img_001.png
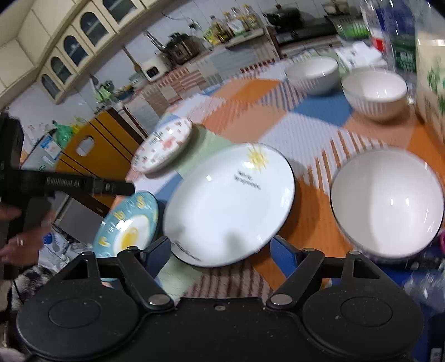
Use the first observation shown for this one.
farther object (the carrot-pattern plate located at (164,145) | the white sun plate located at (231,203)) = the carrot-pattern plate
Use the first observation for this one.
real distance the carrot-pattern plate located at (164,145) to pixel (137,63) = 170.7 centimeters
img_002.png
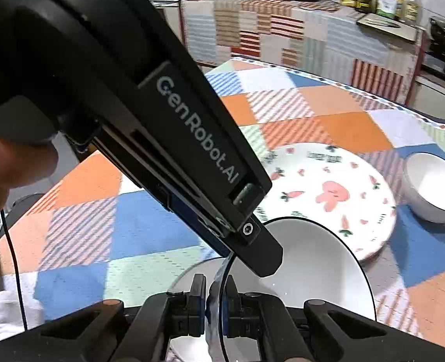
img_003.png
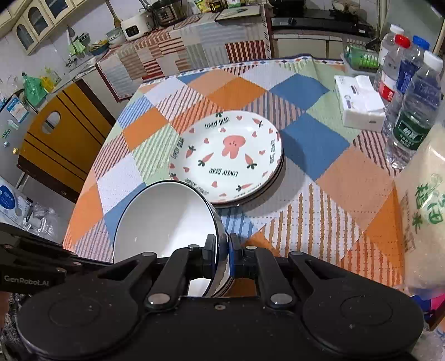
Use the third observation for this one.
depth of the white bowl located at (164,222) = 18.3 centimeters
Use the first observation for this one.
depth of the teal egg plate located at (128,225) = 40.7 centimeters
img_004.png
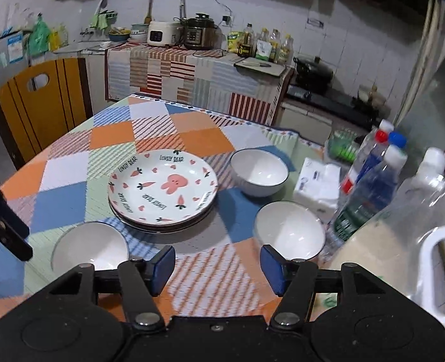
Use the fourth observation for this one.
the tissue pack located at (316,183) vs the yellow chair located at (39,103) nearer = the tissue pack
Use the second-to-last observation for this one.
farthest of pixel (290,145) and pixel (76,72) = pixel (76,72)
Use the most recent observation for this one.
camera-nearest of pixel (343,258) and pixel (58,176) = pixel (343,258)
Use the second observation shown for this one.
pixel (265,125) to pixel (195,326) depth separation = 44.7 centimeters
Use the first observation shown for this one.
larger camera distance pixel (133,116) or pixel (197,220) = pixel (133,116)
